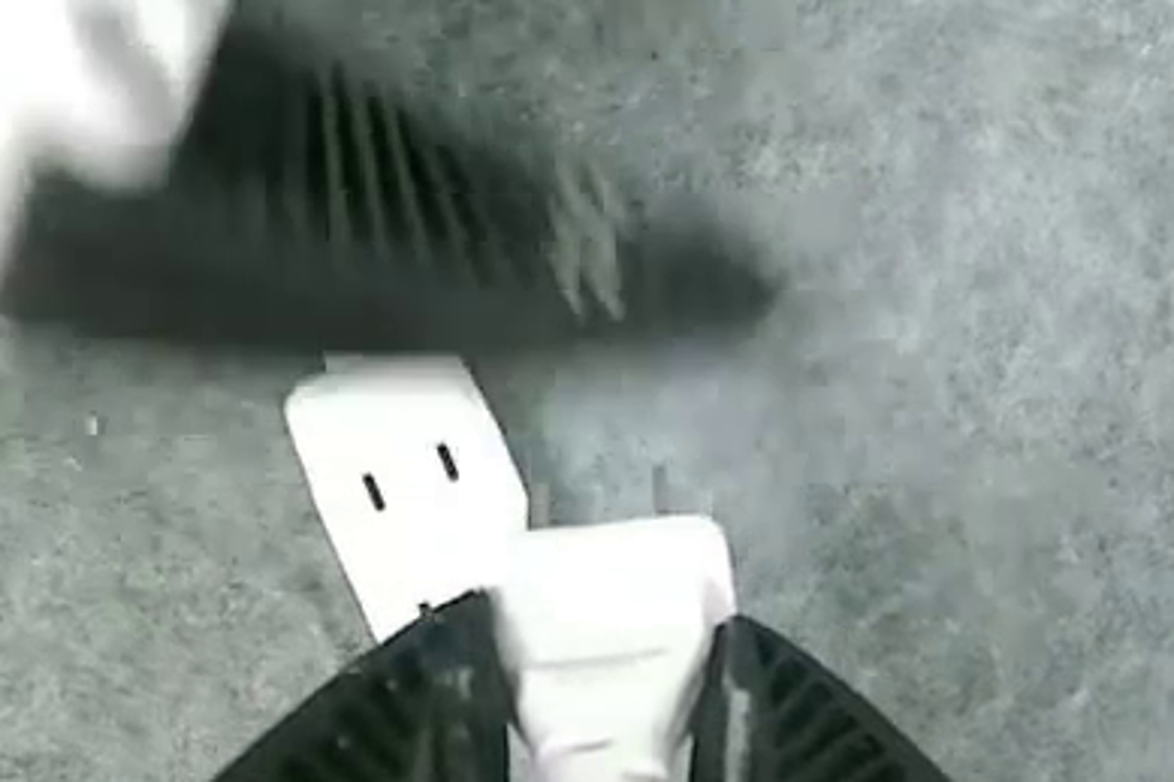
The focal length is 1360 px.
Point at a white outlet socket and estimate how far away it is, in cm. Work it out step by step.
Pixel: (405, 490)
Edge pixels: (321, 513), (501, 434)
Size in pixels = √((501 - 321)² + (513 - 434)²) = 197 px
Real size ≈ 2.9 cm
Depth = focal length × real size / size in pixels = 1360 × 2.9 / 197 = 20.0 cm
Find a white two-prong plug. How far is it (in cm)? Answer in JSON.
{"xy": [599, 689], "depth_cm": 11.9}
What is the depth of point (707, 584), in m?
0.121
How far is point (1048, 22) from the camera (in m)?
0.235
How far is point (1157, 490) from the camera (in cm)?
25.6
